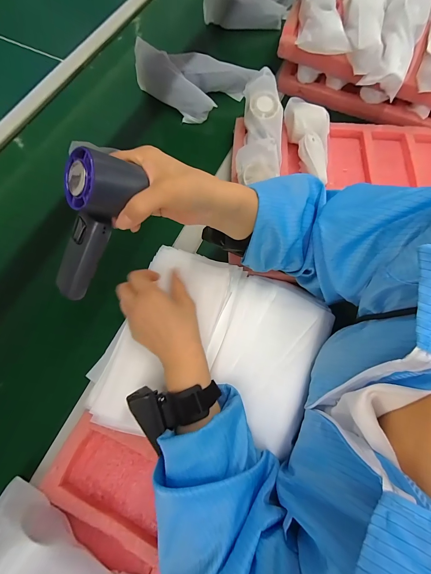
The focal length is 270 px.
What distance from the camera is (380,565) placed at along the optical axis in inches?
5.39

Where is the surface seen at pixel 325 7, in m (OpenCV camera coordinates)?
(0.200, -0.507, 0.492)

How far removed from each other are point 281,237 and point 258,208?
44 mm

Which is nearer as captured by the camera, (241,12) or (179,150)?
(179,150)

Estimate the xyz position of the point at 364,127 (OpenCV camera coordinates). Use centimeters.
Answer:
(29.0, -31.0, 52.5)

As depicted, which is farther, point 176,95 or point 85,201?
point 176,95

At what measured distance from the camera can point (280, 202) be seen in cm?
32.3

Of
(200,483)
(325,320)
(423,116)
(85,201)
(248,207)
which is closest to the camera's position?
(85,201)

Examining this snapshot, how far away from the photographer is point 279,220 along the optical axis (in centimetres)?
32.0

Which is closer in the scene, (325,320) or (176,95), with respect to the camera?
(325,320)

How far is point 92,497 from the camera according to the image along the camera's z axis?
32.2 centimetres

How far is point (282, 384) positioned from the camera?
35.8 cm

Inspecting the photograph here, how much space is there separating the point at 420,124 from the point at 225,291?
529mm

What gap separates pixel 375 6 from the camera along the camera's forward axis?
0.48 meters

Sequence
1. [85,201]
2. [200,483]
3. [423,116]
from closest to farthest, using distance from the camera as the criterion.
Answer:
[85,201] → [200,483] → [423,116]

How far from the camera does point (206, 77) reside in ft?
1.81

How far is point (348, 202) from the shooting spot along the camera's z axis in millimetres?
305

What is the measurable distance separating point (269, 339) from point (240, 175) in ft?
0.86

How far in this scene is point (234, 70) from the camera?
21.65 inches

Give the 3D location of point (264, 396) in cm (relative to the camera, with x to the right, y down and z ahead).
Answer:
(6.4, 14.1, 35.0)

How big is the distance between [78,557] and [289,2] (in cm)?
110.5

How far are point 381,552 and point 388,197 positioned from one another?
275 millimetres

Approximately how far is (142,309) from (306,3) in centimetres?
63.1
